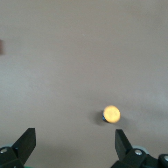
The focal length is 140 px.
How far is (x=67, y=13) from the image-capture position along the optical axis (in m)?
0.508

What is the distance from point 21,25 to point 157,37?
1.590 ft

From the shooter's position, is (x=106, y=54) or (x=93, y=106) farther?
(x=106, y=54)

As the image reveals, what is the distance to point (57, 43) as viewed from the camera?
471 mm

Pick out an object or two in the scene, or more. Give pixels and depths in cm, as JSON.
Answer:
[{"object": "small orange-capped push-button", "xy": [111, 114], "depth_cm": 29.4}]

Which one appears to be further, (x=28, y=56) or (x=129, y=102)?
(x=28, y=56)

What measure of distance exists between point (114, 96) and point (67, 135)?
0.177 m

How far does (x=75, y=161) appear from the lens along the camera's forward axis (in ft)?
1.168

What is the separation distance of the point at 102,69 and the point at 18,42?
12.51 inches

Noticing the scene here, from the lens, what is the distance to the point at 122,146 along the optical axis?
119mm

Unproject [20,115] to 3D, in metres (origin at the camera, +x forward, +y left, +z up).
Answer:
(0.407, 0.193, -0.095)

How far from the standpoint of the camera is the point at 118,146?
134mm

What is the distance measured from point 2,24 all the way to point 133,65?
508mm

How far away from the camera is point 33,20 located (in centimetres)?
51.2

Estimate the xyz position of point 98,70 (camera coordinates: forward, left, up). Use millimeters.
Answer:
(427, -45, 41)

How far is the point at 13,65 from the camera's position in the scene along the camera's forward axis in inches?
18.16

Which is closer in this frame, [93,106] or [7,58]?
[93,106]

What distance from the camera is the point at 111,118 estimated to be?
29.2 cm
